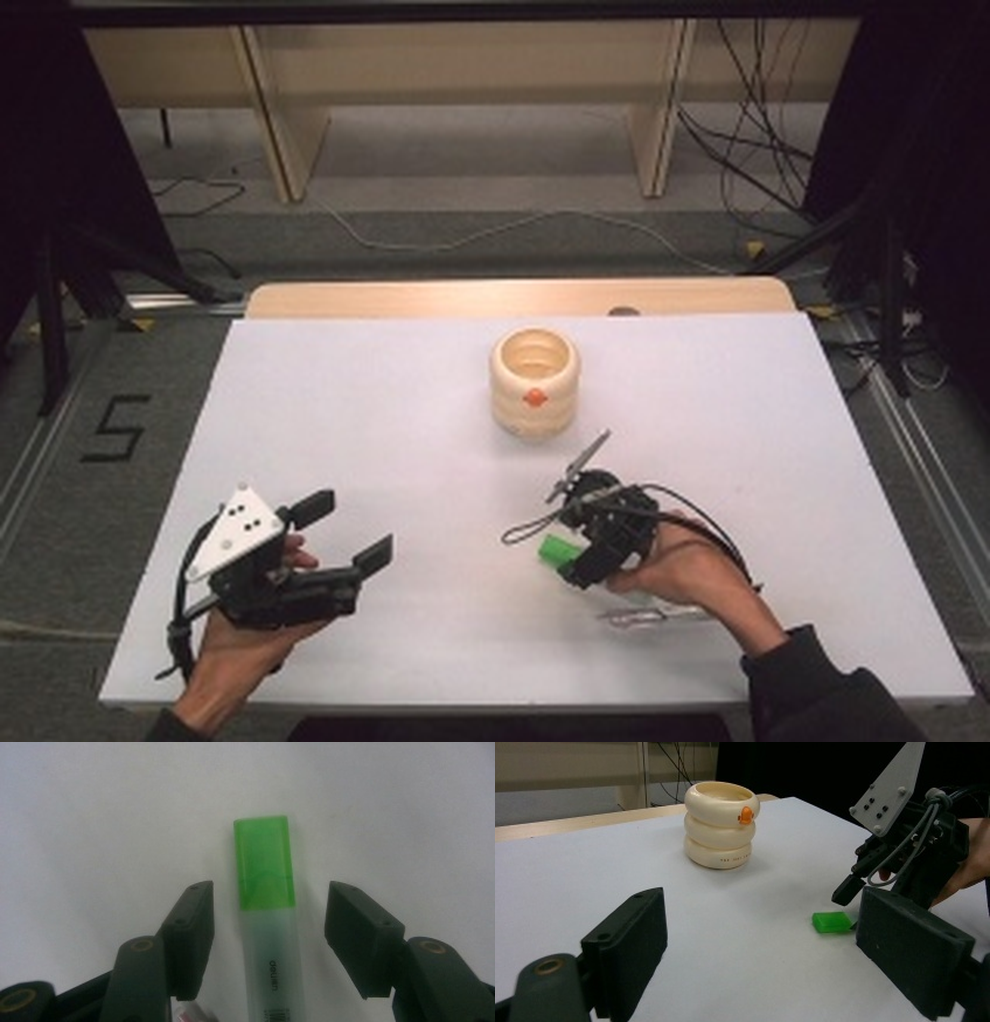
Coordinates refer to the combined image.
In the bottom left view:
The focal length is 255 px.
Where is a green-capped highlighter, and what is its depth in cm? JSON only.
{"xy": [266, 917], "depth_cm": 10.7}
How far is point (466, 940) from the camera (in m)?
0.119
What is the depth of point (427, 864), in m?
0.121
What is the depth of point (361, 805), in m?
0.124
